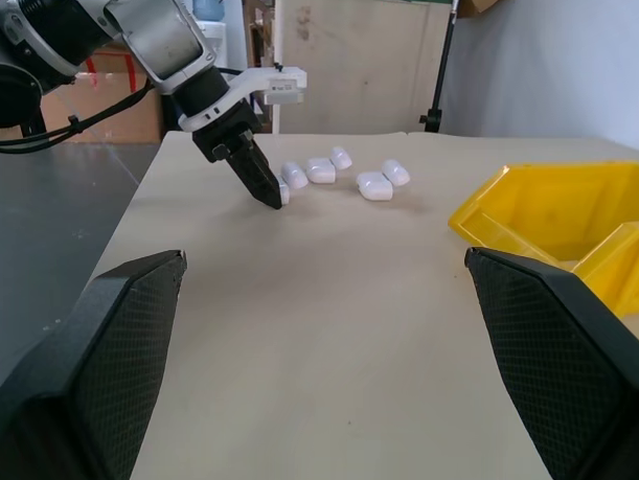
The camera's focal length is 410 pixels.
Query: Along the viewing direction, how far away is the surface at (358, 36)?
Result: It's roughly 98.3 centimetres from the lens.
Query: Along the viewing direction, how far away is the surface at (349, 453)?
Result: It's roughly 18.9 centimetres from the lens.
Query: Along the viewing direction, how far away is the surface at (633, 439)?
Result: It's roughly 5.7 centimetres from the lens.
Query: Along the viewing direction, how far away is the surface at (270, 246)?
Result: It's roughly 35.5 centimetres from the lens.
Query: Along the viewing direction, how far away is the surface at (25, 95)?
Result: It's roughly 28.5 centimetres from the lens.
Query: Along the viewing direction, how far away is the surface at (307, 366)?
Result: It's roughly 23.5 centimetres from the lens.
